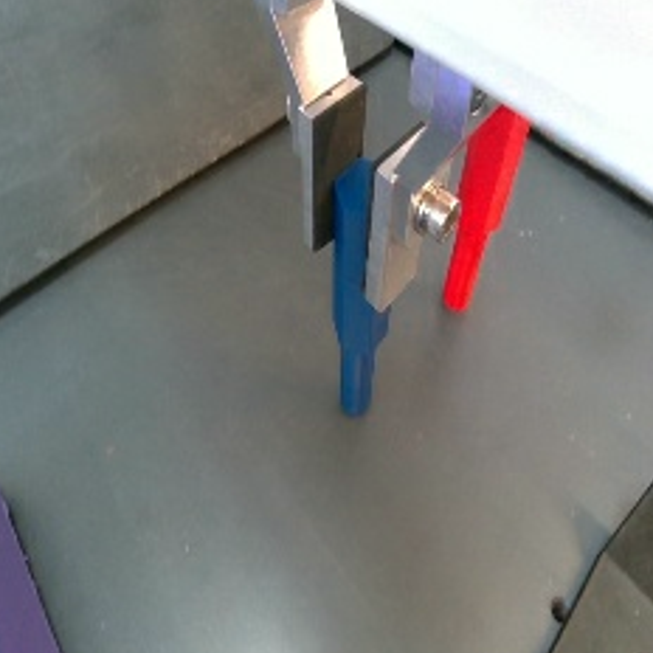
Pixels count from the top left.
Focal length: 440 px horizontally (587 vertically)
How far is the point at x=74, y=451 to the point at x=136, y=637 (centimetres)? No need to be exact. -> 7
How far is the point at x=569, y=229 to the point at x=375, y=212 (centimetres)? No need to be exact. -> 20
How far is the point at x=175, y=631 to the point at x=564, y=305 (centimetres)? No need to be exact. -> 23
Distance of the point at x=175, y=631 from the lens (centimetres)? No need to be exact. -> 17
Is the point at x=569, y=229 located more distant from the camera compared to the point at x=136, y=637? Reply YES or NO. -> YES.
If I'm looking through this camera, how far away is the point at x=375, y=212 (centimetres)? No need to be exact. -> 13
